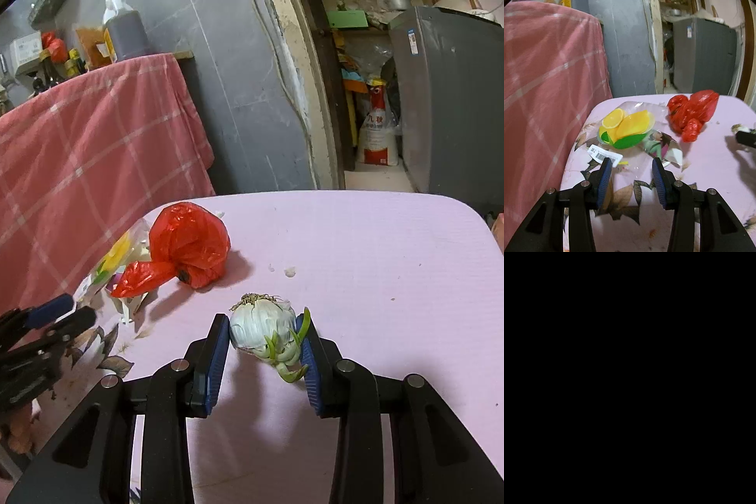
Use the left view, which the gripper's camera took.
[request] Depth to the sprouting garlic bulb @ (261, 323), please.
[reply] Depth: 103 mm.
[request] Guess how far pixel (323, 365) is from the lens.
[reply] I'd estimate 75 mm.
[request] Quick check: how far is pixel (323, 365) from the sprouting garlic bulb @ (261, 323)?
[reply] That's roughly 36 mm.
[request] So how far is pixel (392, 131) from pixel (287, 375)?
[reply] About 1395 mm, straight-line.
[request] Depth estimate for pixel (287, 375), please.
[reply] Estimated at 101 mm.
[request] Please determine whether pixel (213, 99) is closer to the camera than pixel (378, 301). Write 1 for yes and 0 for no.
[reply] 0
